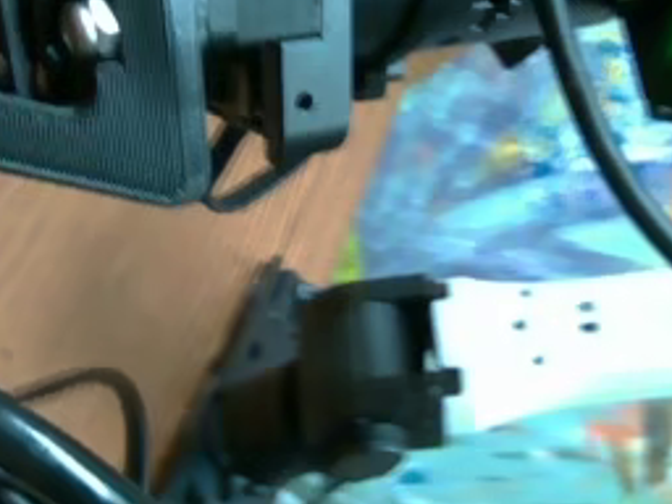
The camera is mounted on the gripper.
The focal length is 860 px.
Q1. Can you tell how far the spot at pixel (x=376, y=326) is from the camera, in centimeters? Number only.
A1. 40

Q2. Find the distance between the spot at pixel (x=40, y=56) and the camera. Measure in centimeters. Number only.
A2. 12

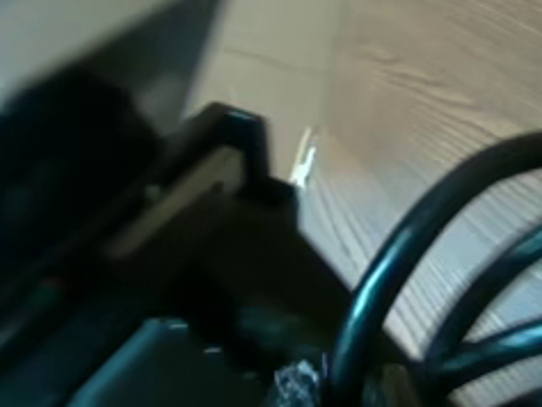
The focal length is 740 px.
Q3. Can you tell how far the spot at pixel (x=99, y=97) is from the camera, in centimeters? Number only.
A3. 8

Q4. Find the distance between the spot at pixel (x=28, y=85) and the camera. Measure in centimeters. Number only.
A4. 7

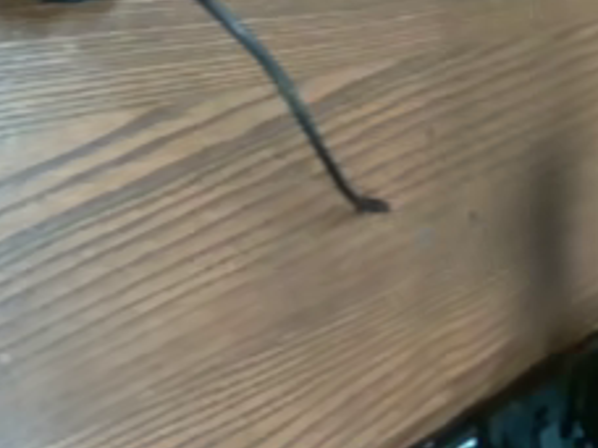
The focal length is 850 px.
Q5. Can you tell how far the spot at pixel (x=200, y=441) is from the camera, in centimeters? Number only.
A5. 39

Q6. Find the distance between the spot at pixel (x=594, y=108) and the camera. Measure in centimeters. Number only.
A6. 58

